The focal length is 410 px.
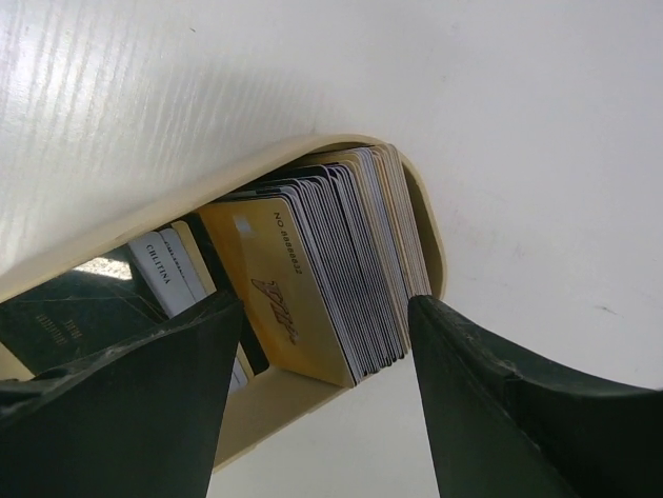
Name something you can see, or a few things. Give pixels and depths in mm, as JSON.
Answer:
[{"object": "tan-gold card", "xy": [280, 296], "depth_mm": 159}, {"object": "credit cards", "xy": [333, 271], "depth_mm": 143}]

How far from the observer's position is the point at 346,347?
15.4 cm

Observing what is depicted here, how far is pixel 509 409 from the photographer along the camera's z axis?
6.6 centimetres

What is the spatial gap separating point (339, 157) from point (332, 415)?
0.159 meters

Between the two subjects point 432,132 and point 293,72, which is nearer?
point 293,72

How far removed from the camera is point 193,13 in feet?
0.513

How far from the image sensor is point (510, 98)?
0.220 m

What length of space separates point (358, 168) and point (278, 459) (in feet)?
0.584

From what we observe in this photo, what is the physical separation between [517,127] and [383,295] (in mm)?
139

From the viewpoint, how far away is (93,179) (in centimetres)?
16.0

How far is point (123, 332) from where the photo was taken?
16.3 centimetres

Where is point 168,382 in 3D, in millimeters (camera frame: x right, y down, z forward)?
(-32, 27, 82)

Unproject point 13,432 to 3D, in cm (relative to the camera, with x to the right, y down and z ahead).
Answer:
(-3.6, 2.1, 4.6)

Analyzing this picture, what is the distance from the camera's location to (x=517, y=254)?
25.3 cm

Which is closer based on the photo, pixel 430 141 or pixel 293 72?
pixel 293 72

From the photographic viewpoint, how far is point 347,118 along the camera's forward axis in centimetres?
19.0

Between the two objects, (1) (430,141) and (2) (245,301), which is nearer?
(2) (245,301)

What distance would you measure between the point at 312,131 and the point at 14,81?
0.112 metres
